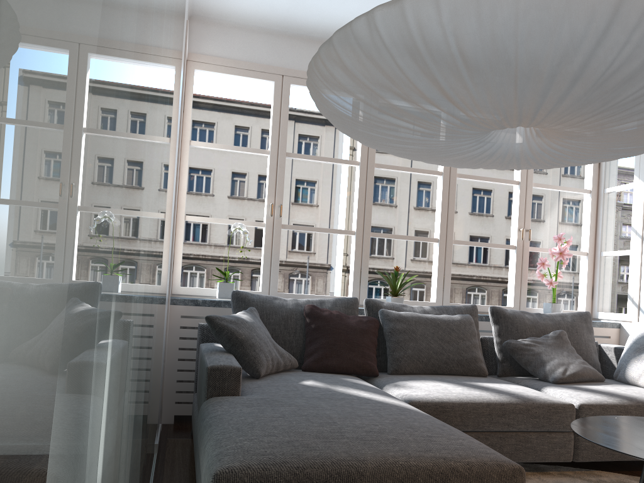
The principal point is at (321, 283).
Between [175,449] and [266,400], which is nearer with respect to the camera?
[266,400]

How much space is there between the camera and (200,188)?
196 feet

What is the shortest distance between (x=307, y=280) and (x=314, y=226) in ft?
18.8

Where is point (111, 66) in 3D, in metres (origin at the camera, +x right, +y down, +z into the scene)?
(-0.20, -0.20, 0.52)

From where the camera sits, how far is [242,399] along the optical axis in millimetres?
2318

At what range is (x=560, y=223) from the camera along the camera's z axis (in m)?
49.9

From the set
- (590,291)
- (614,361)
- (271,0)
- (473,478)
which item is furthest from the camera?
(590,291)

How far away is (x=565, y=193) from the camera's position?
164 ft

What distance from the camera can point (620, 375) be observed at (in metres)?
3.60

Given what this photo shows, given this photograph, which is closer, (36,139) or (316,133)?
(36,139)

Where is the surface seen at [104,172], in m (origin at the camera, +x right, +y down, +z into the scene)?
(-0.20, -0.10, 0.52)

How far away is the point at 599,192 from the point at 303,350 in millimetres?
3067

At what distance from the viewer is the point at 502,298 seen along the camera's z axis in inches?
2005

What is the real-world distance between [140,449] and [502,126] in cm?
142

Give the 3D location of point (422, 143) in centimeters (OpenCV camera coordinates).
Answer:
(35, -49, 196)

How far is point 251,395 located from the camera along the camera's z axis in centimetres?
246

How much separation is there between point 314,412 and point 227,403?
1.21 ft

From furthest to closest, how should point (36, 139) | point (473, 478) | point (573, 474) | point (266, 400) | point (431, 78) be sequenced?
point (573, 474) → point (266, 400) → point (473, 478) → point (431, 78) → point (36, 139)

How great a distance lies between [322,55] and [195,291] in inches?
100

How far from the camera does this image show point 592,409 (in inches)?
115

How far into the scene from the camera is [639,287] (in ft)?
13.9

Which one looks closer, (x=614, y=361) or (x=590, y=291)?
(x=614, y=361)

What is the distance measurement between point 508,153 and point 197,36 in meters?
2.75
